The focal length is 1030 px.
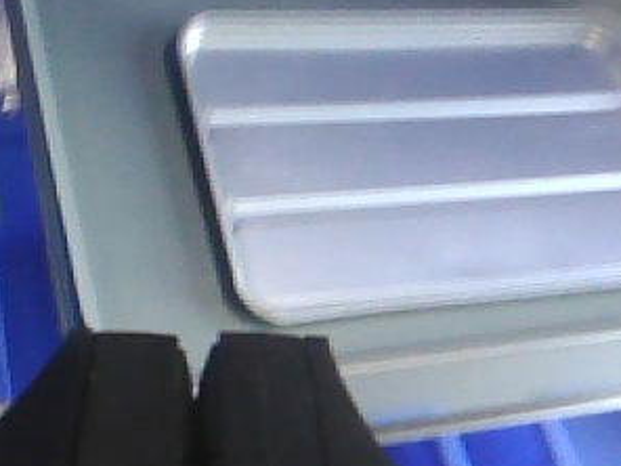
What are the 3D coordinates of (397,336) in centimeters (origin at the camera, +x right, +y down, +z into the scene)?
(3.1, 3.8, 39.5)

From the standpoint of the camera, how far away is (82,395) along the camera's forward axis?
9.6 cm

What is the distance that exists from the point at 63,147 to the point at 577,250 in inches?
8.40

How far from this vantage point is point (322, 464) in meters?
0.092

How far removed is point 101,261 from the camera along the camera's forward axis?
1.168ft

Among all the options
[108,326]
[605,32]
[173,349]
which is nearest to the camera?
[173,349]

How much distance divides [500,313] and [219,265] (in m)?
0.116

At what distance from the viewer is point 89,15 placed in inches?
16.29

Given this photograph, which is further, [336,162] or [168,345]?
[336,162]

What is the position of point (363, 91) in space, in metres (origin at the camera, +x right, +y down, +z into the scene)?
(0.022, -0.060, 0.445)

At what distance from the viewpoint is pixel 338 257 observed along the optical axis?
0.394 metres

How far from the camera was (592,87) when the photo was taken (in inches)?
19.44

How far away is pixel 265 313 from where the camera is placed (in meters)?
0.367

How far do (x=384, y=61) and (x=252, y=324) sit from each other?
14.9 centimetres

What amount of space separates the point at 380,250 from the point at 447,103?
8.8 centimetres

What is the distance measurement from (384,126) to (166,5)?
0.345 ft

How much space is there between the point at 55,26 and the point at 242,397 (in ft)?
1.088

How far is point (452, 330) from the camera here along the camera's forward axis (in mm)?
405

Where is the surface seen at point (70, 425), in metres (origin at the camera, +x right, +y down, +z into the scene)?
(-0.021, 0.017, 0.091)

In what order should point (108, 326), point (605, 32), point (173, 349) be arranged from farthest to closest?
point (605, 32) → point (108, 326) → point (173, 349)

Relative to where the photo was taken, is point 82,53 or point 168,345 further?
point 82,53

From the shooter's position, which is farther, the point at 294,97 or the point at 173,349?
the point at 294,97

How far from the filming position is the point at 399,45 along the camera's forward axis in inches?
18.45
